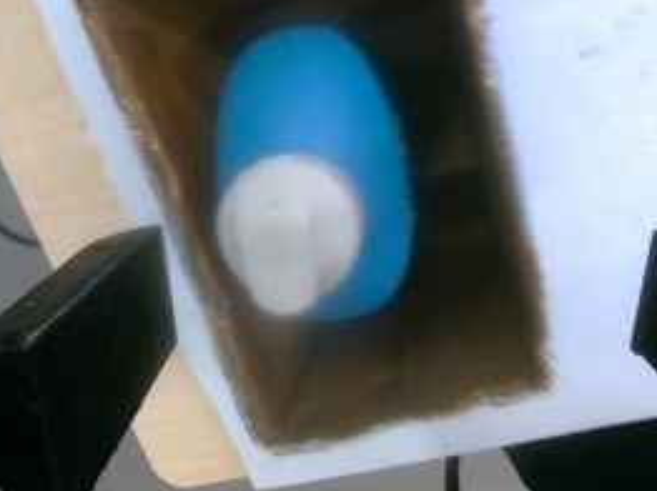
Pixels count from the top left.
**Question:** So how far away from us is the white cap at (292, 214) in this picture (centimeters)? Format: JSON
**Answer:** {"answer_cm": 11.4}

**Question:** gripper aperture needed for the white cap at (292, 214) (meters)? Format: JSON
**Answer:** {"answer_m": 0.031}

